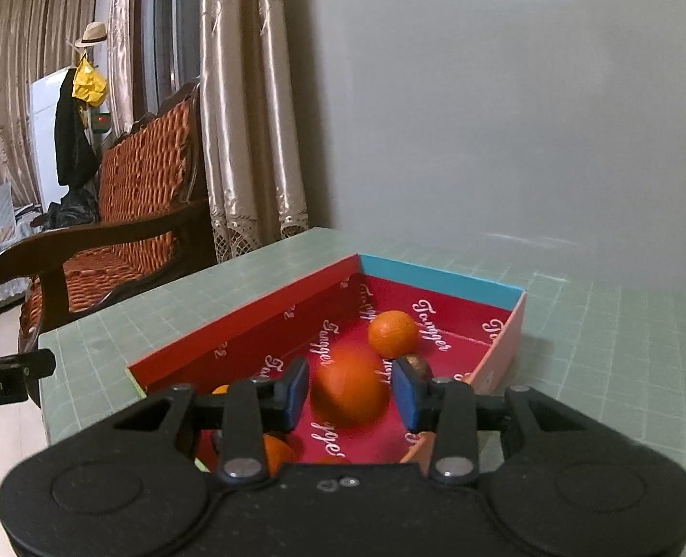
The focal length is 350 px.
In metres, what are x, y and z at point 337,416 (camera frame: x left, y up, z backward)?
(0.002, -0.048, -0.118)

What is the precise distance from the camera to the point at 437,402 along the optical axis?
92 millimetres

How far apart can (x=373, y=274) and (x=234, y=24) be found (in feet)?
1.983

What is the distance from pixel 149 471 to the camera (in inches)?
1.98

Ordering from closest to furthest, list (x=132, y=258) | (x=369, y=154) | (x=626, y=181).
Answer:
(x=626, y=181) → (x=369, y=154) → (x=132, y=258)

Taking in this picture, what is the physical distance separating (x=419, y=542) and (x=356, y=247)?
527 mm

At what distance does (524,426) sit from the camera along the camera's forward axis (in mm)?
66

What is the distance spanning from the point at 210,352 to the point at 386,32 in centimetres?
56.5

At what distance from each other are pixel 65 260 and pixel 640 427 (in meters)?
0.862

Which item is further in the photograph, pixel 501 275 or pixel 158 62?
pixel 158 62

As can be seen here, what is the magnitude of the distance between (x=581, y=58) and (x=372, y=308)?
0.419 metres

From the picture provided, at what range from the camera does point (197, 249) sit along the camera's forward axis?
2.645ft

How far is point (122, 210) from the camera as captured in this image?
49.01 inches

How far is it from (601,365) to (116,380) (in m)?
0.421

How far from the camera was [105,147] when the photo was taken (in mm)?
1845

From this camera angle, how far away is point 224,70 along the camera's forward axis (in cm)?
59.1

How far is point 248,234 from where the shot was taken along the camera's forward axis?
27.87 inches

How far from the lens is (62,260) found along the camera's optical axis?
0.553 meters

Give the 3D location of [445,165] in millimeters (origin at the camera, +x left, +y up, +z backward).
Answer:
(-159, 176, -526)

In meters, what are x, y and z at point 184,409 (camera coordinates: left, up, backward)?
(0.038, -0.031, -0.076)

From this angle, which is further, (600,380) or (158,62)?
(158,62)

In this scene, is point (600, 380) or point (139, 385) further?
point (600, 380)

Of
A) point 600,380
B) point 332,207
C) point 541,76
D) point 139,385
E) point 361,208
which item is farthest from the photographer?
point 332,207
